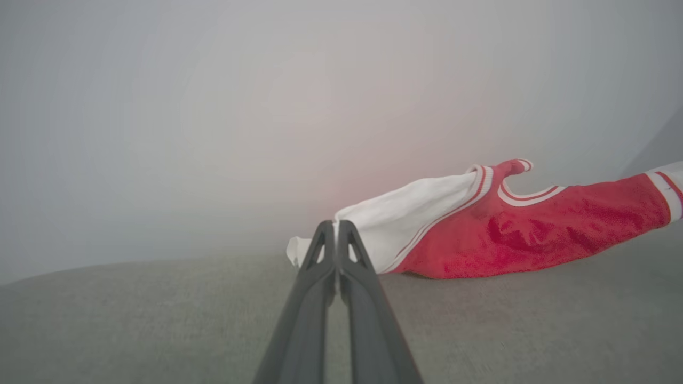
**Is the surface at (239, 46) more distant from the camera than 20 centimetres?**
yep

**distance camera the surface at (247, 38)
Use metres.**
0.257 metres

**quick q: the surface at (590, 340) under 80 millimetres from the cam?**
nope

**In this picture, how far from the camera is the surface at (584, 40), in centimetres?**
30.6 centimetres

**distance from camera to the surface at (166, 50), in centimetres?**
25.1 centimetres

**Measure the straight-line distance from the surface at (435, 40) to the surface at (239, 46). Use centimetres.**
20.5 centimetres

